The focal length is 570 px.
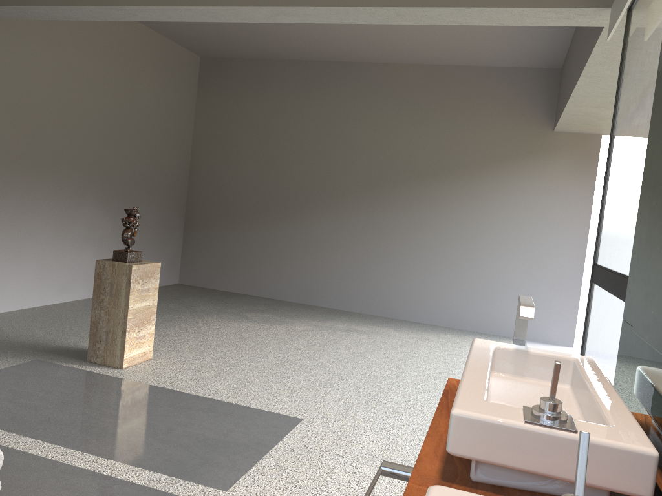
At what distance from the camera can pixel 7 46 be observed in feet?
15.4

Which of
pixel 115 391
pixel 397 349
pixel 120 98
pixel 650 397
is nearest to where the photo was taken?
pixel 650 397

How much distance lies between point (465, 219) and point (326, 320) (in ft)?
6.42

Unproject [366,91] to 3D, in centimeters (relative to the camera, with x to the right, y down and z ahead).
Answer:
(42, -181, 686)

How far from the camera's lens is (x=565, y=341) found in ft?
20.6

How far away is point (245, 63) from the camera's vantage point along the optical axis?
7.30m

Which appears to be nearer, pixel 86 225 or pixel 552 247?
pixel 86 225

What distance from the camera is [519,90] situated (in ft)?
20.8

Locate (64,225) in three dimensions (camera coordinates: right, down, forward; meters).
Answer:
(-2.58, -0.16, 5.56)

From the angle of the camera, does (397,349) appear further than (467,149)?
No

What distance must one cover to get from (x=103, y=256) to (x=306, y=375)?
10.3ft

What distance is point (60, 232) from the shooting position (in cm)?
552

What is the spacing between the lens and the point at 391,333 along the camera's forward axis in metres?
5.92

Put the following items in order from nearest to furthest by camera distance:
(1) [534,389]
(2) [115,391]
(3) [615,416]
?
1. (3) [615,416]
2. (1) [534,389]
3. (2) [115,391]

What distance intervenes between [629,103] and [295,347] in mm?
4360

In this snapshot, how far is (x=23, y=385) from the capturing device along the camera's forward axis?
3309mm

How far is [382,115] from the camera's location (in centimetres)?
680

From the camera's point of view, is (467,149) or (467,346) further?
(467,149)

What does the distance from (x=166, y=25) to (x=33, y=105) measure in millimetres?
1876

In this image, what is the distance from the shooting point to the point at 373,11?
3.16 meters

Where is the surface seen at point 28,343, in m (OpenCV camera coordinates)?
(-2.19, 0.73, 4.15)

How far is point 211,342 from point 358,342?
1383mm

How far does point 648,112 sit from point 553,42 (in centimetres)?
141
